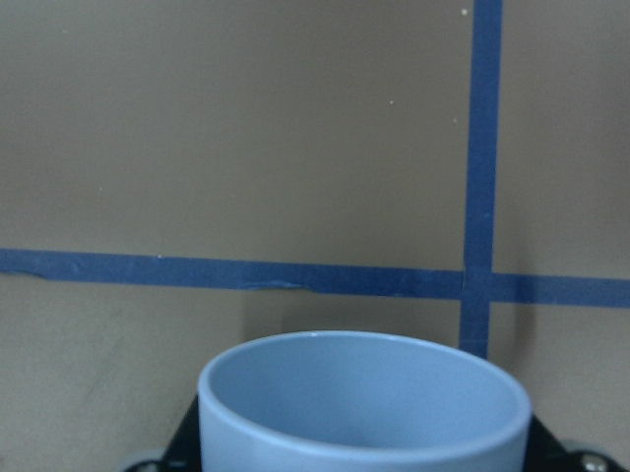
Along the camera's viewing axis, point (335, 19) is 15 cm out.
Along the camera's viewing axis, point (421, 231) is 15 cm out.
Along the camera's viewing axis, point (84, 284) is 15 cm out.
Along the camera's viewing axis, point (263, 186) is 15 cm out.
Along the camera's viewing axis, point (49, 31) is 15 cm out.
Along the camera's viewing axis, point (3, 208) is 15 cm out.
